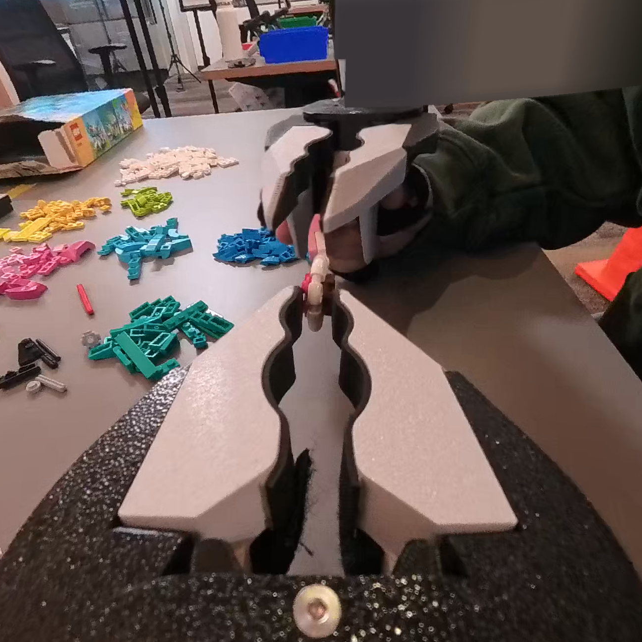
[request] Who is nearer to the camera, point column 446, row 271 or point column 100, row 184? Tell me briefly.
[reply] Point column 446, row 271 is in front.
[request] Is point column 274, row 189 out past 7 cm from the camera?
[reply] yep
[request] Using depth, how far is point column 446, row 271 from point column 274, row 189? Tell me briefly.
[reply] 18.6 cm
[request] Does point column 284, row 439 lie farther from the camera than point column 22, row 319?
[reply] nope
